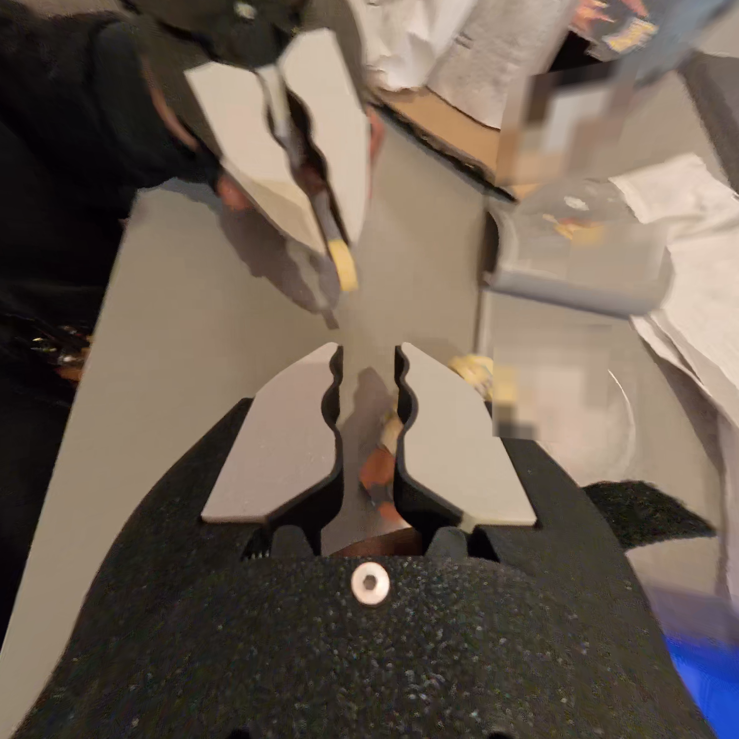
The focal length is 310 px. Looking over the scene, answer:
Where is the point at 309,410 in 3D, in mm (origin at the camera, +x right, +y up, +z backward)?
(-17, -12, -90)

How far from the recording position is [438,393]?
0.10 m

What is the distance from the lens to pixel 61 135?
20.7 cm

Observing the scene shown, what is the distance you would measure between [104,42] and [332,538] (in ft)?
1.06

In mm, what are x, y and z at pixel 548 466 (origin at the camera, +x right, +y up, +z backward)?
(43, -23, -75)

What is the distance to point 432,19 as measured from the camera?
0.26 m

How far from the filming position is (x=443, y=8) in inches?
9.98

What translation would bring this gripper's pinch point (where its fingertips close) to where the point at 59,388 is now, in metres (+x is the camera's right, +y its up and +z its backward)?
(-0.202, -0.022, -0.058)

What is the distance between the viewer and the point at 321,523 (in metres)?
0.07

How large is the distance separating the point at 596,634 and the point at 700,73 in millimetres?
639

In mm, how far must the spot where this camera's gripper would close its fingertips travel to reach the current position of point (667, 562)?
243

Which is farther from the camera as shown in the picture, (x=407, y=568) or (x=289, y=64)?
(x=289, y=64)

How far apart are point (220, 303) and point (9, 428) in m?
0.14

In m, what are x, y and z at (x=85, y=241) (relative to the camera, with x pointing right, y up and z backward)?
(-0.208, 0.094, -0.228)

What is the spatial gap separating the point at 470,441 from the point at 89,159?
31.0cm

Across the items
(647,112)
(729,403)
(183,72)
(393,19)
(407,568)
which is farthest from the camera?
(647,112)

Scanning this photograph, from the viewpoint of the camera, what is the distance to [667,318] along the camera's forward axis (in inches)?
9.65

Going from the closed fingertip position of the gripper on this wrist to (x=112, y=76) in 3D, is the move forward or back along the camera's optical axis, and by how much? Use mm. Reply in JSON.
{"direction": "forward", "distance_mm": 42}

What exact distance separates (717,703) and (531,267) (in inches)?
9.38

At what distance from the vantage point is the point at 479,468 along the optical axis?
74 millimetres

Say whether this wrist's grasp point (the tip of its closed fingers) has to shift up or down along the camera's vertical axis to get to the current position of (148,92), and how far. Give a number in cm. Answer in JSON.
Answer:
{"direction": "up", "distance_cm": 15.6}

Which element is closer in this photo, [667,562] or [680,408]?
[667,562]

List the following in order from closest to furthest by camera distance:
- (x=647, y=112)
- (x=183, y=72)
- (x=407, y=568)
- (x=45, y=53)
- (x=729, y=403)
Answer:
(x=407, y=568)
(x=183, y=72)
(x=45, y=53)
(x=729, y=403)
(x=647, y=112)

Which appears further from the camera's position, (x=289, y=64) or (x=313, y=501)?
(x=289, y=64)

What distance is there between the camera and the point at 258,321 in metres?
0.23

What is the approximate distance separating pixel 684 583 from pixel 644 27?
42.9 cm

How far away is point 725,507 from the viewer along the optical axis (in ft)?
0.71
